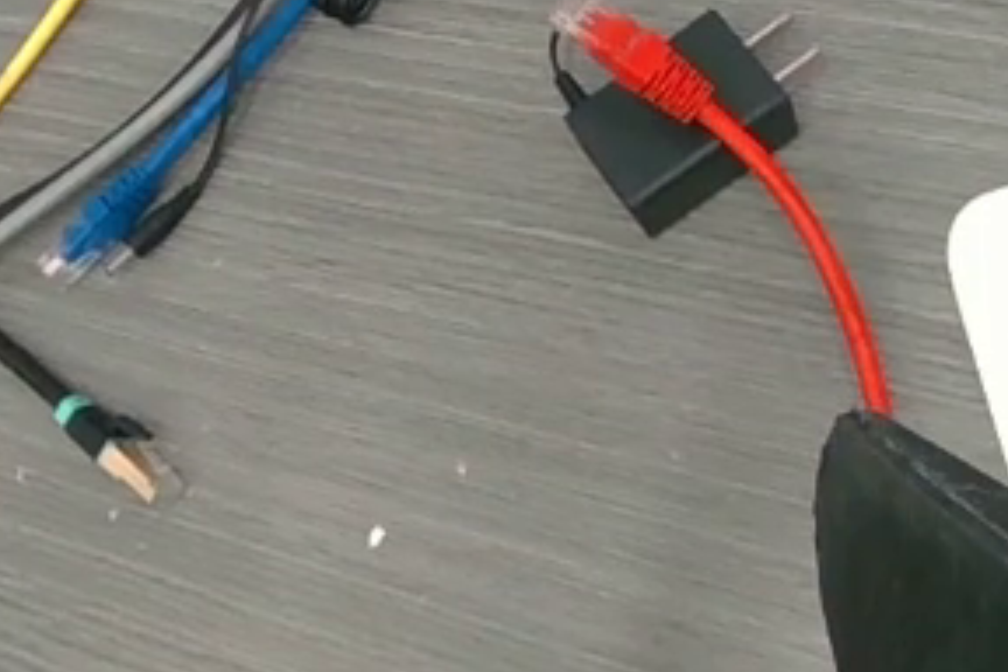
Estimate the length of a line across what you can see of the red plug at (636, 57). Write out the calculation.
Actual span ≈ 4.5 cm
Edge pixels: (557, 7), (710, 104)
Apparent span = sqrt((710 - 557)^2 + (104 - 7)^2) = 181 px
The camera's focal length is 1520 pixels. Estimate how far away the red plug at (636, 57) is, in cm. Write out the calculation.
Depth = focal length * actual span / apparent span = 1520 * 4.5 / 181 = 37.8 cm
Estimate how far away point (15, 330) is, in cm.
46.4
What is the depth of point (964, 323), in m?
0.371
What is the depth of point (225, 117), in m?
0.453
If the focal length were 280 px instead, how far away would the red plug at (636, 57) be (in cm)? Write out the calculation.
Depth = focal length * actual span / apparent span = 280 * 4.5 / 181 = 7.0 cm
